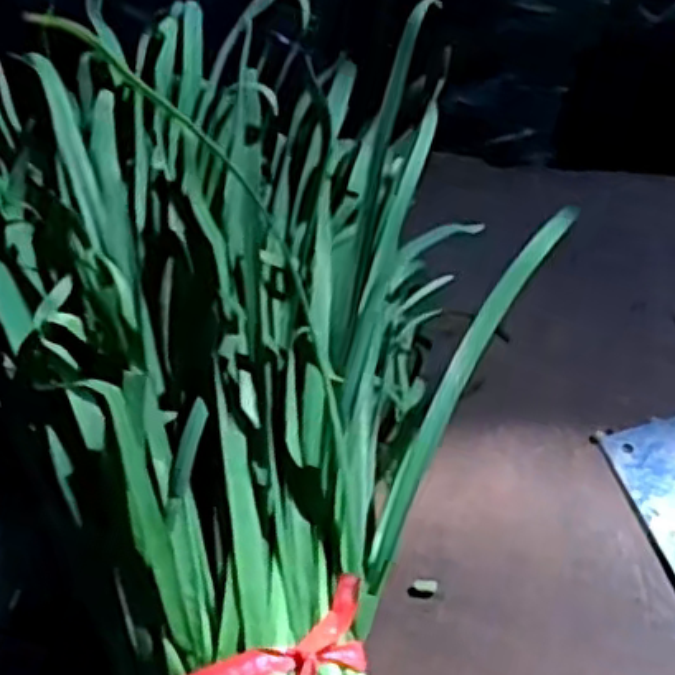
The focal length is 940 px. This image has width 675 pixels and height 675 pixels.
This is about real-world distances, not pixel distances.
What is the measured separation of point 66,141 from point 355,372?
0.468 ft

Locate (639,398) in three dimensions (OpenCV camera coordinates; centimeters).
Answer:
(19.0, 3.8, 57.8)

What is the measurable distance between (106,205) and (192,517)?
133 millimetres

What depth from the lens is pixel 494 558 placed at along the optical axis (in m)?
0.518

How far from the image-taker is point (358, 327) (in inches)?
15.69

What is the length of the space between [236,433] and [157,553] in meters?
0.052

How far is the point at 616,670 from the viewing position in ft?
1.546

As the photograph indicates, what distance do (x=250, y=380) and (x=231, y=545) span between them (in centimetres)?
6.7

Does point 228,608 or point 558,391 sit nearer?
point 228,608

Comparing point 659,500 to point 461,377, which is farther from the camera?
point 659,500

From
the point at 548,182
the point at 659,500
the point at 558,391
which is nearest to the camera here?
the point at 659,500

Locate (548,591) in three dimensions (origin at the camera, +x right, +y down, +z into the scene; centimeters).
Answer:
(11.7, 14.1, 50.3)

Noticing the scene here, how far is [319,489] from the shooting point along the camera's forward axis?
0.364 metres

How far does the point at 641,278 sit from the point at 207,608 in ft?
1.366

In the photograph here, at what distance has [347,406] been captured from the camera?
39.3cm

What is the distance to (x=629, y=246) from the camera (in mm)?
650

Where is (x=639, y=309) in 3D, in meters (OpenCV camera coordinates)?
(0.201, -0.019, 0.618)

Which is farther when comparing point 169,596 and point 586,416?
point 586,416

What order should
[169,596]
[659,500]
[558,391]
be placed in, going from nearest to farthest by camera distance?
[169,596] → [659,500] → [558,391]

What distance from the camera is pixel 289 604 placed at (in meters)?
0.339

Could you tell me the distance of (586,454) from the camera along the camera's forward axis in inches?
21.81

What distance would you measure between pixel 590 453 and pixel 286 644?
285mm

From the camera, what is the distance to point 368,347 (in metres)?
0.401
